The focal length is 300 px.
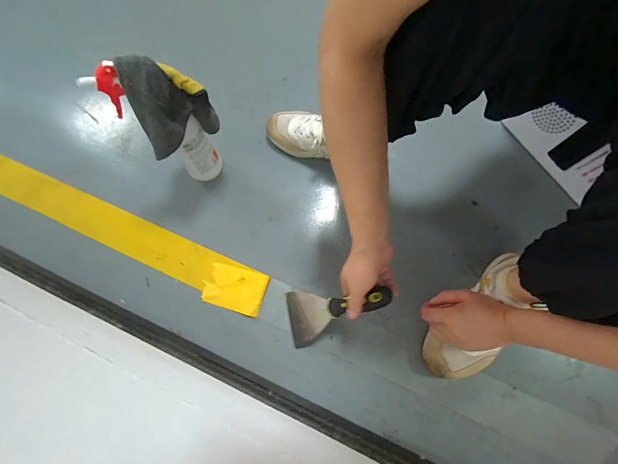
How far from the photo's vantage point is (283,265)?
1.832ft

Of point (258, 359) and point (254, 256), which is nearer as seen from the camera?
point (258, 359)

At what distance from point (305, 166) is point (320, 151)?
73 millimetres

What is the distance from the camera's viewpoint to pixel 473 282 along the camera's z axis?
0.54 metres

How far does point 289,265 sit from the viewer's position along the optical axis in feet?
1.83

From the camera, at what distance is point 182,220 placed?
1.952 feet

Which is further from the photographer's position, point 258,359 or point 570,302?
point 258,359

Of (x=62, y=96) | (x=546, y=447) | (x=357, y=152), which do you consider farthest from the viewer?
(x=62, y=96)

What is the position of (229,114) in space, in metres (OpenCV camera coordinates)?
(-0.178, -0.263, 0.664)

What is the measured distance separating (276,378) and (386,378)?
0.18 meters

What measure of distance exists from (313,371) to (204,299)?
23.2 centimetres

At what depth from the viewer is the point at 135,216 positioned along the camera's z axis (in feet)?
1.96

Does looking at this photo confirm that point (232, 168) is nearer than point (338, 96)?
No

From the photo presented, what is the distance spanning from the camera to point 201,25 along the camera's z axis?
73.2cm

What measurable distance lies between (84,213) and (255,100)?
1.424 feet

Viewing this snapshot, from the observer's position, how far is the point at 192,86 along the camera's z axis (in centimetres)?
43.8

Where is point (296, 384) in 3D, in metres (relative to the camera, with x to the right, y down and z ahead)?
(-0.020, 0.255, 0.495)

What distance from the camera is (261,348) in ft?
1.68

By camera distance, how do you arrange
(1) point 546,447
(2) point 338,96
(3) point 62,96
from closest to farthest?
(2) point 338,96, (1) point 546,447, (3) point 62,96

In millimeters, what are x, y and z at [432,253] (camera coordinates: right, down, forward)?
(239, 42, 572)

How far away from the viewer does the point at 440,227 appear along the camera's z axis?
588 millimetres

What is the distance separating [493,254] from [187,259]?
576mm

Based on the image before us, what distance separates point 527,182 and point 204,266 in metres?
0.63
